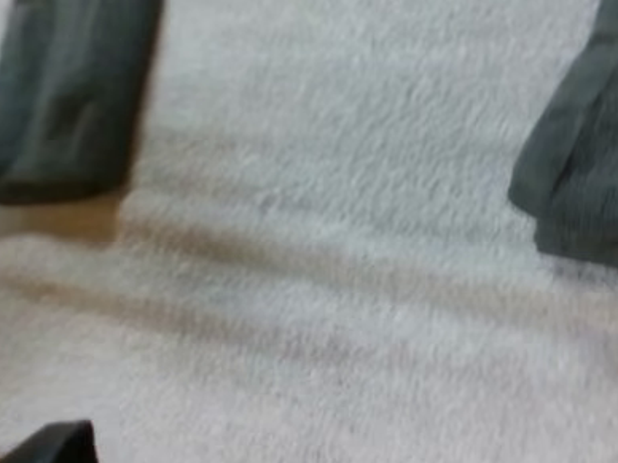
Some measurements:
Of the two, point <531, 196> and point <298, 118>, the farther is point <298, 118>.
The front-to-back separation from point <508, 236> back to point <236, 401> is 3.1 inches.
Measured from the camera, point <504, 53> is 17.8 inches away.
